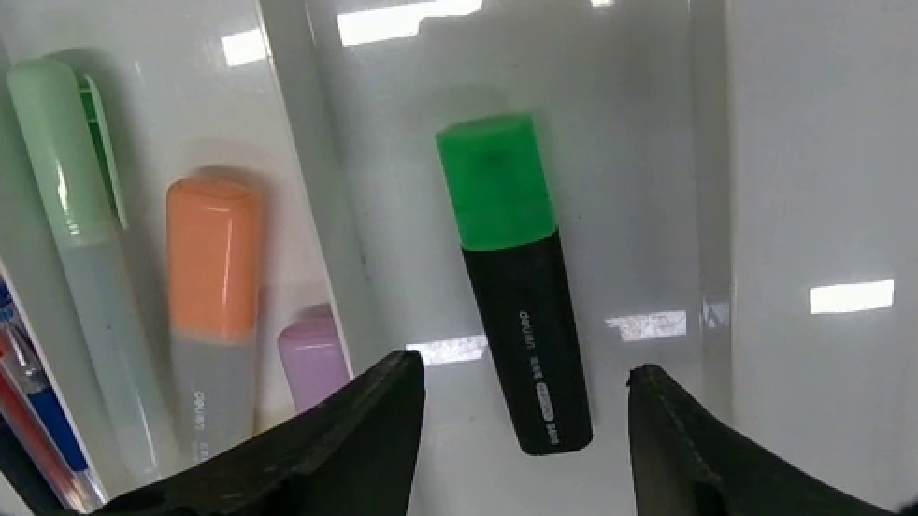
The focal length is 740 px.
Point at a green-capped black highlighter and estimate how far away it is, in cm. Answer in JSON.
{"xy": [503, 210], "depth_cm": 19.3}
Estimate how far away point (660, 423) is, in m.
0.11
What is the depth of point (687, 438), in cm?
9.8
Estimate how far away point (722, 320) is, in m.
0.23
